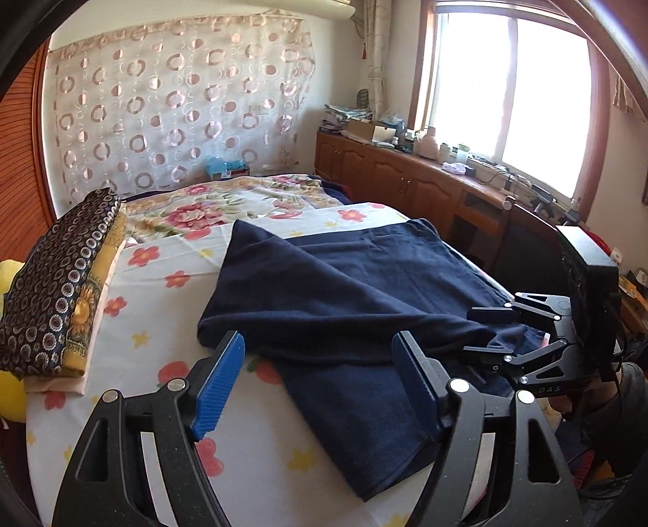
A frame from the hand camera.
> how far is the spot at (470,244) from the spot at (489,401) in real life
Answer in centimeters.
164.6 centimeters
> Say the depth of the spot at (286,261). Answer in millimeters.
257 millimeters
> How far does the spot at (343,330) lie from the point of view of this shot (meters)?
0.205 meters
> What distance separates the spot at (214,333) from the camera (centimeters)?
20.8 centimeters
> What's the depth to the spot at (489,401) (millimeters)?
62 millimeters
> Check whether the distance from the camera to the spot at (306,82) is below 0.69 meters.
No
